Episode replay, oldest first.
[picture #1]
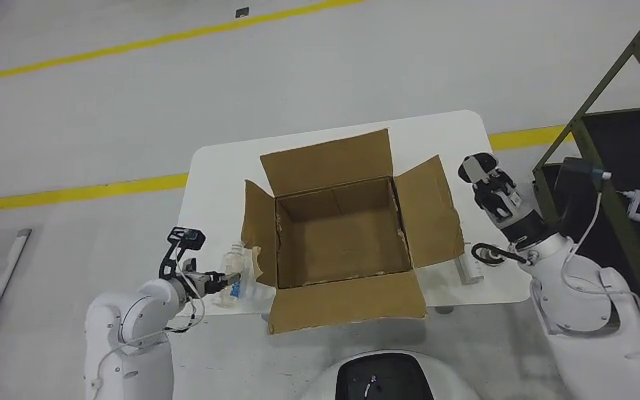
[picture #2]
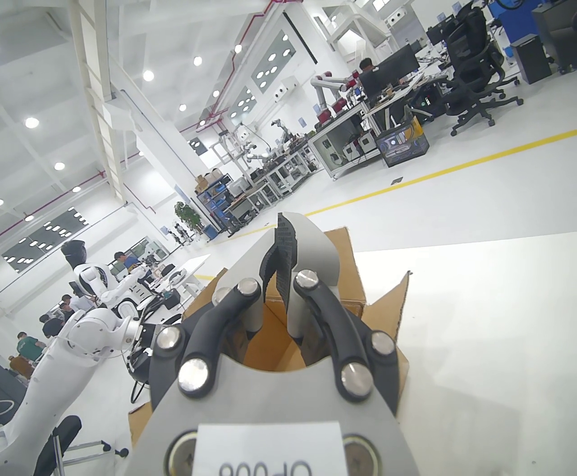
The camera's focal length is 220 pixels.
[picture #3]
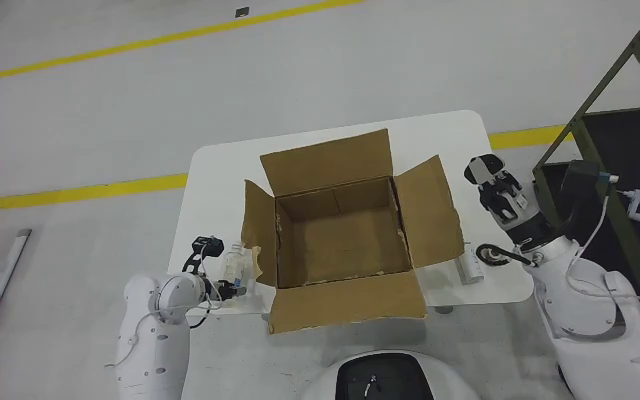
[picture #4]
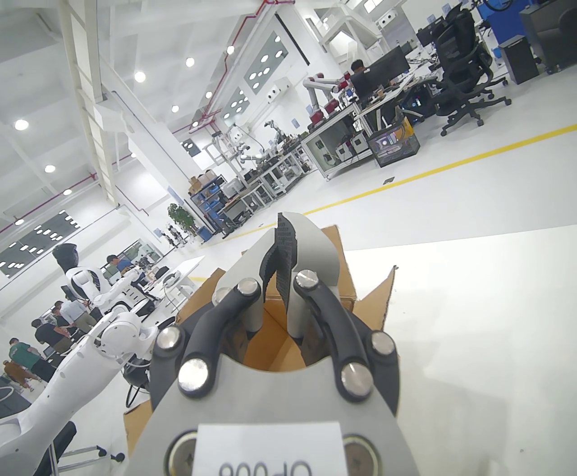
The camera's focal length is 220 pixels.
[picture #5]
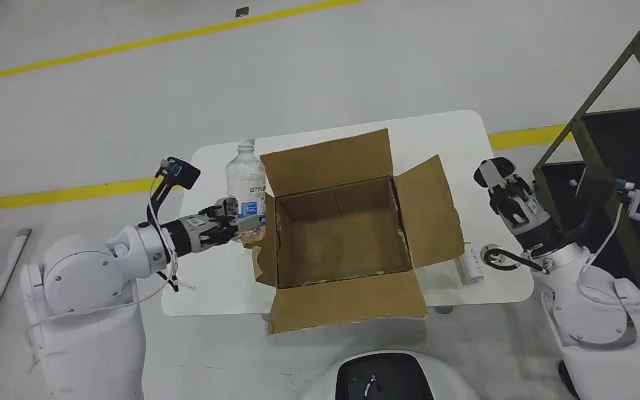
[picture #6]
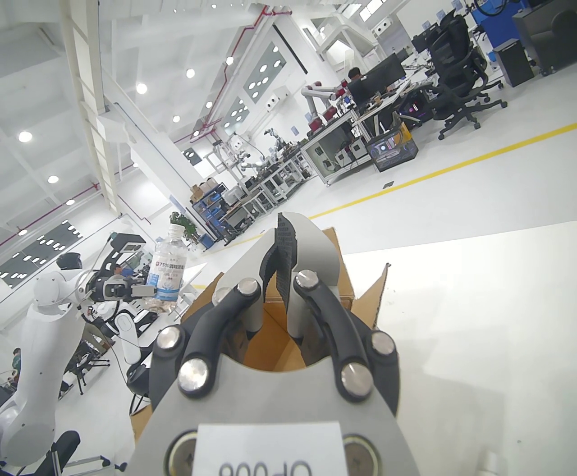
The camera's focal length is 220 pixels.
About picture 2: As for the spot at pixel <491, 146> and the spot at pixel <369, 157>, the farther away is the spot at pixel <369, 157>.
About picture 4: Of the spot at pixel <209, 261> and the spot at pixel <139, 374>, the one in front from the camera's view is the spot at pixel <139, 374>.
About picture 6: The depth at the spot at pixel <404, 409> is 1.0 feet.
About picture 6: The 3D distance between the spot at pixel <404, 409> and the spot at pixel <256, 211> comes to 19.6 feet.
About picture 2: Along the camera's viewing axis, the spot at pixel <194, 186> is 21.3 feet out.
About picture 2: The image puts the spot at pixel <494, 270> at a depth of 1.3 feet.
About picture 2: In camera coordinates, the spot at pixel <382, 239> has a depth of 5.8 feet.
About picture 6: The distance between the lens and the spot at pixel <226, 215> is 19.6 feet.
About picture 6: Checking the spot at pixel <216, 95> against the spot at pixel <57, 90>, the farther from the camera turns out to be the spot at pixel <216, 95>.
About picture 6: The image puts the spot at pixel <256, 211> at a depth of 20.2 feet.
